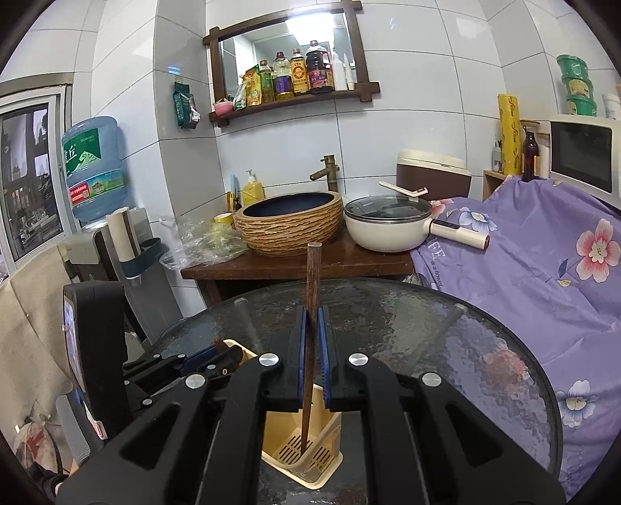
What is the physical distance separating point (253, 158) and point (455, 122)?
97.0 centimetres

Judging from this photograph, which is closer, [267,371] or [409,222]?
[267,371]

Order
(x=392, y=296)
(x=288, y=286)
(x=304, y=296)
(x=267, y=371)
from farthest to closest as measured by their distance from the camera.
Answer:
1. (x=288, y=286)
2. (x=304, y=296)
3. (x=392, y=296)
4. (x=267, y=371)

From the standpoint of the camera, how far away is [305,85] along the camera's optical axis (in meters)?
0.803

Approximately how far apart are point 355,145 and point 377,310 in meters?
0.760

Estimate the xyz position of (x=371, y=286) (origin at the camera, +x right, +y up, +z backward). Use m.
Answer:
(0.149, -0.085, -0.568)

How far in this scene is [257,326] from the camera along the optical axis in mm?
487

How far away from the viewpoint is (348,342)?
0.090 m

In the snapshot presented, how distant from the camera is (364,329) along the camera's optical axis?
43.5 cm

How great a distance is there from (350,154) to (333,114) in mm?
199

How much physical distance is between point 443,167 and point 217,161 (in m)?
1.006

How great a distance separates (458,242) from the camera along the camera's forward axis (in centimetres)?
57.7

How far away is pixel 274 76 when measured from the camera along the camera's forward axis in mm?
812

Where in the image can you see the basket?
[306,455]

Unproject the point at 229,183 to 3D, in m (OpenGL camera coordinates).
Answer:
(-0.408, 0.339, -1.121)

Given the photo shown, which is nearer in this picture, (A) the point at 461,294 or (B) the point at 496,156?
(A) the point at 461,294

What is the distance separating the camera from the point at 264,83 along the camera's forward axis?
2.698 ft

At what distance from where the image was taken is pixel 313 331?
12.4 cm
